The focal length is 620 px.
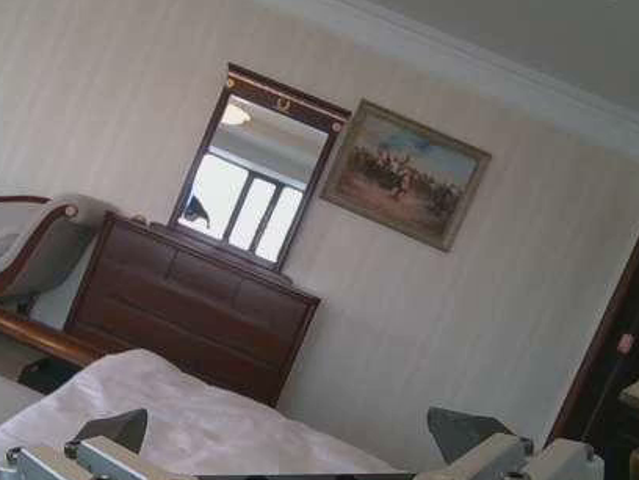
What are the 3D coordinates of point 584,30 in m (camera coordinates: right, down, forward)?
(1.218, -0.963, 3.047)

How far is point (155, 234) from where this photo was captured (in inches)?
120.51

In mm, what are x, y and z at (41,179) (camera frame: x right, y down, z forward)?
(-1624, -356, 3485)

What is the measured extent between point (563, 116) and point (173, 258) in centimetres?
234.9

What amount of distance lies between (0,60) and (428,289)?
2.818 metres

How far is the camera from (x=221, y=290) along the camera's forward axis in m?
3.081

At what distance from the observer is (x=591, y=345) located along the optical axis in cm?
361.5

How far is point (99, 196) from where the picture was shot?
351.1 centimetres

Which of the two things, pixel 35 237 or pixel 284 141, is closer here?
pixel 35 237

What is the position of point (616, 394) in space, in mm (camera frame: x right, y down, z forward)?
(1609, 846, 3481)

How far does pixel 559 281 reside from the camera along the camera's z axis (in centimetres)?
369.1

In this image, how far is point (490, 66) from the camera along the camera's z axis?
3677mm

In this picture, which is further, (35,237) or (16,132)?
(16,132)

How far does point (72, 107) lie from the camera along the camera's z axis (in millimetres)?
3508

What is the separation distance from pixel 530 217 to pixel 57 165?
275.2 centimetres

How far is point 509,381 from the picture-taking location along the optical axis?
3659 mm

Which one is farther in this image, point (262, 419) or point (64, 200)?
point (64, 200)

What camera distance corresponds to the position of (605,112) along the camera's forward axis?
146.73 inches

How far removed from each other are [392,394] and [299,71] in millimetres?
1943

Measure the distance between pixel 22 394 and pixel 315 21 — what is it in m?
2.804

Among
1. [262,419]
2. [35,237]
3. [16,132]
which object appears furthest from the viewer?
[16,132]

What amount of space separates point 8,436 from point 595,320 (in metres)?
3.517

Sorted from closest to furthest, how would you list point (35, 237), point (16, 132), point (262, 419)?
point (262, 419) < point (35, 237) < point (16, 132)
